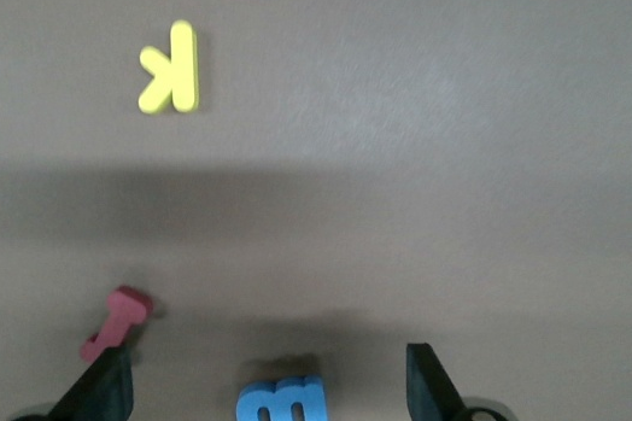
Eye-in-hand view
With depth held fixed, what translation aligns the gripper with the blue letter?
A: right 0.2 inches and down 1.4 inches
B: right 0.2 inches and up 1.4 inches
A: right 0.2 inches and down 1.4 inches
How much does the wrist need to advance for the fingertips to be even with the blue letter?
0.8 inches
